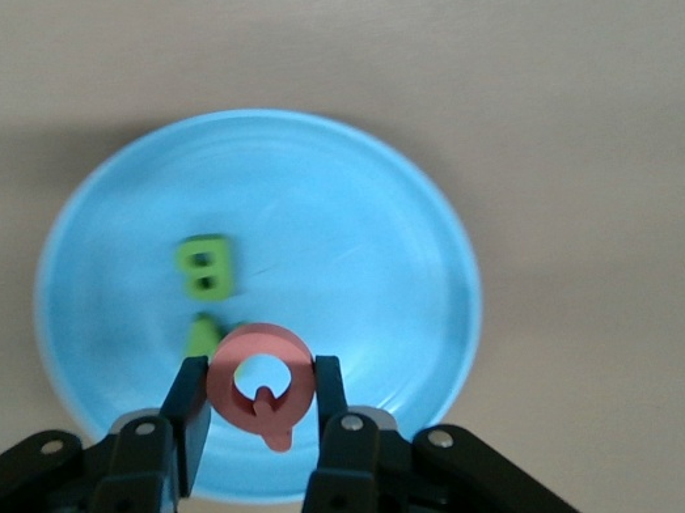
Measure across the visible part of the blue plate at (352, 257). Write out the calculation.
Real size ≈ 19.0 cm
Edge pixels: (39, 274), (477, 272)
Size in the image = √((477 - 39)² + (274 - 272)²) = 438 px
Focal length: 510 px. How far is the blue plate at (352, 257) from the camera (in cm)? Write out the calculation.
Depth = focal length · real size / size in the image = 510 · 19.0 / 438 = 22.1 cm
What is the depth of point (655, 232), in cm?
24.5
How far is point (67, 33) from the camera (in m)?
0.21
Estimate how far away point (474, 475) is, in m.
0.10
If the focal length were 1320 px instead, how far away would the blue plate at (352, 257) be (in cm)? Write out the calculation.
Depth = focal length · real size / size in the image = 1320 · 19.0 / 438 = 57.3 cm
